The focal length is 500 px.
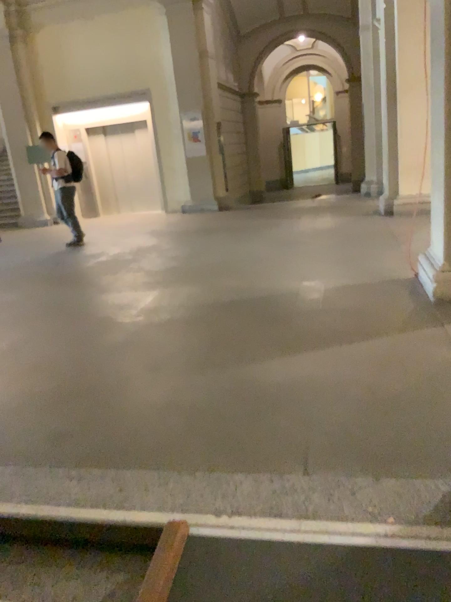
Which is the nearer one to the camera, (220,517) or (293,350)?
(220,517)

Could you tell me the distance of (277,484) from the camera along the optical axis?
6.41 feet

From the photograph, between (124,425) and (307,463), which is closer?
(307,463)

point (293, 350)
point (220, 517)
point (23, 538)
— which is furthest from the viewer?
point (293, 350)

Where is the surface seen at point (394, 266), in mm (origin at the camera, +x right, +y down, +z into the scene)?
(1623, -273, 4793)

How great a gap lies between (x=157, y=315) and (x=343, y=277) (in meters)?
1.74

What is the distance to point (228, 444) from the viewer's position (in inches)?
88.7

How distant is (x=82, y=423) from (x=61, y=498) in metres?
0.61

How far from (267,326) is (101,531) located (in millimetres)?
2005

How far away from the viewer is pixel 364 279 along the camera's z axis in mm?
4484

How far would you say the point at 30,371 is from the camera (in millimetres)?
3326

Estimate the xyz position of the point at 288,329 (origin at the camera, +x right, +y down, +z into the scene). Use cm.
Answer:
(46, 25, 356)

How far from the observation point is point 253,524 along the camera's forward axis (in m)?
1.74

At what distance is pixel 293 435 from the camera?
7.43ft

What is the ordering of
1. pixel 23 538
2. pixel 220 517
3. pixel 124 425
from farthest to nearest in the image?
pixel 124 425, pixel 23 538, pixel 220 517

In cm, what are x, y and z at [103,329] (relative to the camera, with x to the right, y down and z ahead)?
(-97, 28, 402)

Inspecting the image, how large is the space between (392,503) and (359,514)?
0.44 ft

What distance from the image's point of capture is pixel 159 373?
10.1 feet

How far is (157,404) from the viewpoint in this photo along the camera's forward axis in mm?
2705

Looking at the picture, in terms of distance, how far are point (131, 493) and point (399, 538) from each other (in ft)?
3.30

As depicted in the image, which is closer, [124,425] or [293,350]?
[124,425]

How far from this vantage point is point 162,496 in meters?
1.97

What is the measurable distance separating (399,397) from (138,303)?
8.99ft
